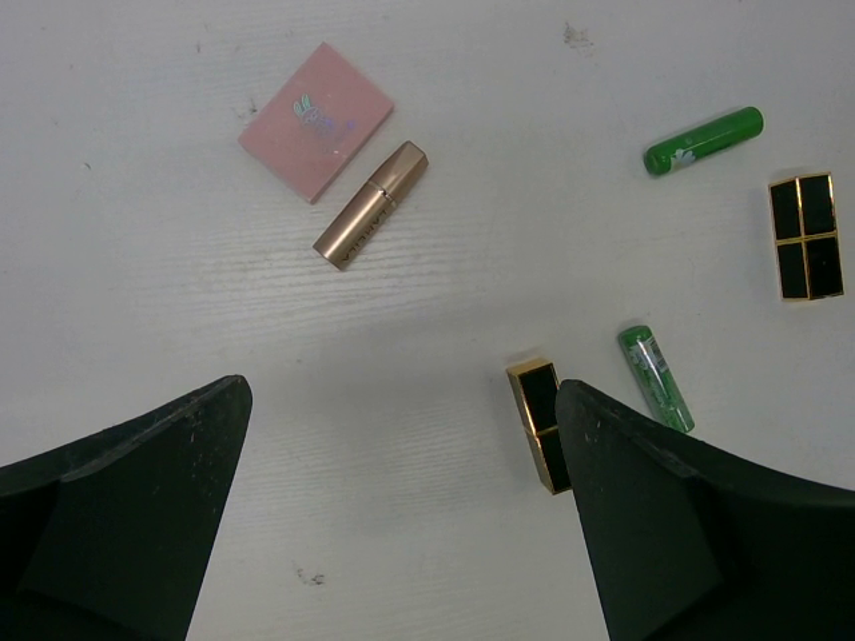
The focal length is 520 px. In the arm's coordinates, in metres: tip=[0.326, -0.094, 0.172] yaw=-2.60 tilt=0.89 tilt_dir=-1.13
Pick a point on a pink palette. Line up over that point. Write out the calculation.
Pink palette: pixel (317, 120)
Where the gripper would land: (380, 357)
Gap right in the picture ≈ -0.036 m
Gap up in the picture ≈ 0.131 m
Picture right, in the arm's axes = (cos(yaw), sin(yaw)) = (cos(-2.60), sin(-2.60)) = (-0.857, -0.516)
Picture up, in the arm's axes = (-sin(yaw), cos(yaw)) = (0.516, -0.857)
Move = gap right × picture right + gap up × picture up = -0.036 × (-0.857, -0.516) + 0.131 × (0.516, -0.857) = (0.098, -0.094) m
Goal = tip + move = (0.326, -0.094) + (0.098, -0.094) = (0.424, -0.188) m
Distance to move = √(0.098² + (-0.094)²) = 0.136 m
Lined up before the move (within 0.02 m)? 0.136 ≥ 0.02, so no
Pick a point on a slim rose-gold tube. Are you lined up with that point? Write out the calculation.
Slim rose-gold tube: pixel (370, 203)
Where the gripper would land: (380, 357)
Gap right in the picture ≈ -0.006 m
Gap up in the picture ≈ 0.084 m
Picture right, in the arm's axes = (cos(yaw), sin(yaw)) = (cos(-2.60), sin(-2.60)) = (-0.857, -0.516)
Picture up, in the arm's axes = (-sin(yaw), cos(yaw)) = (0.516, -0.857)
Move = gap right × picture right + gap up × picture up = -0.006 × (-0.857, -0.516) + 0.084 × (0.516, -0.857) = (0.048, -0.069) m
Goal = tip + move = (0.326, -0.094) + (0.048, -0.069) = (0.374, -0.163) m
Distance to move = √(0.048² + (-0.069)²) = 0.084 m
Lined up (within 0.02 m)? 0.084 ≥ 0.02, so no
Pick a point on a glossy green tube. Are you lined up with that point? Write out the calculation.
Glossy green tube: pixel (704, 140)
Where the gripper would land: (380, 357)
Gap right in the picture ≈ 0.185 m
Gap up in the picture ≈ 0.125 m
Picture right, in the arm's axes = (cos(yaw), sin(yaw)) = (cos(-2.60), sin(-2.60)) = (-0.857, -0.516)
Picture up, in the arm's axes = (-sin(yaw), cos(yaw)) = (0.516, -0.857)
Move = gap right × picture right + gap up × picture up = 0.185 × (-0.857, -0.516) + 0.125 × (0.516, -0.857) = (-0.094, -0.203) m
Goal = tip + move = (0.326, -0.094) + (-0.094, -0.203) = (0.232, -0.297) m
Distance to move = √((-0.094)² + (-0.203)²) = 0.224 m
Lined up (within 0.02 m)? 0.224 ≥ 0.02, so no
